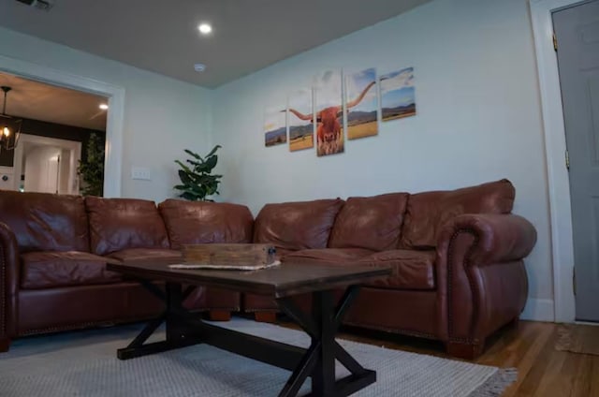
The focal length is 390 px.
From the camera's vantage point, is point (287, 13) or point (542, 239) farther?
point (287, 13)

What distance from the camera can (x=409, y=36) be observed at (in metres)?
3.13

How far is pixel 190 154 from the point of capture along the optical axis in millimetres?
4137

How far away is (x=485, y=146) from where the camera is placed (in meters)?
2.69

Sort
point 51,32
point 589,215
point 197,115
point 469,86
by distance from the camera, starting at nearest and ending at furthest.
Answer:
point 589,215
point 469,86
point 51,32
point 197,115

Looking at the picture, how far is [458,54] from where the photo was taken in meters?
2.87

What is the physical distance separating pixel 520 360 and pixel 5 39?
4.41 meters

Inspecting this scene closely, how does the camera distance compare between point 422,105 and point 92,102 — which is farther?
point 92,102

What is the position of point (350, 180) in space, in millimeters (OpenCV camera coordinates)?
(448, -160, 3400)

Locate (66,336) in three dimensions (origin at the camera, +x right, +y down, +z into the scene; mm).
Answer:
(-1383, 821, 2301)

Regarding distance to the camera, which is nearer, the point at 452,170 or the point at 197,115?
the point at 452,170

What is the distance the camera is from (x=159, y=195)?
4.27 m

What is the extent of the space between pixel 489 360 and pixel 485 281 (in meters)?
0.35

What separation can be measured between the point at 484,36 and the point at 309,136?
5.44 feet

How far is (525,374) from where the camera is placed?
154 cm

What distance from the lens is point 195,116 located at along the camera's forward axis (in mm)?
4664

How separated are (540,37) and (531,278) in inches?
61.3

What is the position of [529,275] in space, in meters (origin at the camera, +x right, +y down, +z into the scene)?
(1.47, 0.49, 2.47)

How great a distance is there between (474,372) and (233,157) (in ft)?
11.3

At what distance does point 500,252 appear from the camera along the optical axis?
6.00 feet

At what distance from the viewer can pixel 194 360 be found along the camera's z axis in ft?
5.89

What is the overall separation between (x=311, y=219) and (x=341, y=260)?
84 cm

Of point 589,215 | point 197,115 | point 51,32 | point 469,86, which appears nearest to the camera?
point 589,215
